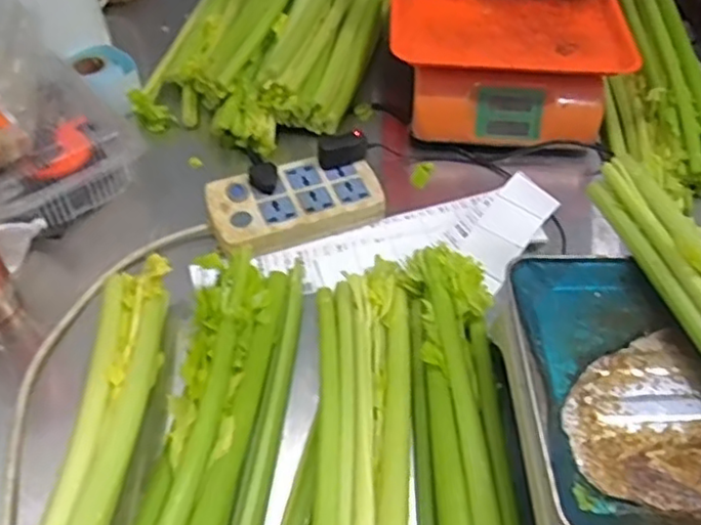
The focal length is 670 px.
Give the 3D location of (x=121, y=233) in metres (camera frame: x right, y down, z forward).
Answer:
(-0.253, -0.034, 0.784)

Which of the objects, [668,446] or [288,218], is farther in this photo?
[288,218]

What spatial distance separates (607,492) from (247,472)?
0.892ft

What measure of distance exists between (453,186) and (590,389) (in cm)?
35.0

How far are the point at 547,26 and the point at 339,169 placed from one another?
1.062 ft

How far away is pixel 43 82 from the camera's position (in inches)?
29.80

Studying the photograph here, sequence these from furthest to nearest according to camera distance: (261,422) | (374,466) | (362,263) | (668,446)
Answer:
(362,263) > (261,422) > (374,466) > (668,446)

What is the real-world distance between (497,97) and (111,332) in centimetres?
49.6

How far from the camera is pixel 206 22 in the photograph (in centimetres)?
88.7

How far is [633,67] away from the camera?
2.446 ft

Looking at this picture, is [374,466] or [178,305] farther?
[178,305]

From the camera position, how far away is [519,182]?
73.5cm

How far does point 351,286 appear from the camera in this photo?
63.5cm

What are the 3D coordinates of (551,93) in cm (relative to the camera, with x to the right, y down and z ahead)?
(24.1, -20.2, 77.7)

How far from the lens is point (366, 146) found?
2.471 ft

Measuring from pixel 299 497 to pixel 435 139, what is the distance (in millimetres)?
466

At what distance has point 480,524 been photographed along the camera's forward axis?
0.498 metres

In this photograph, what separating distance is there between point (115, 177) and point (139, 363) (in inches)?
9.47

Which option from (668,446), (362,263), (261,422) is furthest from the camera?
(362,263)

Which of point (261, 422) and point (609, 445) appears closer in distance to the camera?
point (609, 445)

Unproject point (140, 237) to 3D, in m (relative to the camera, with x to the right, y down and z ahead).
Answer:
(-0.236, -0.029, 0.798)

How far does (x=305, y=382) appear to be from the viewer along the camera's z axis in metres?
0.637

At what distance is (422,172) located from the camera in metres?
0.796
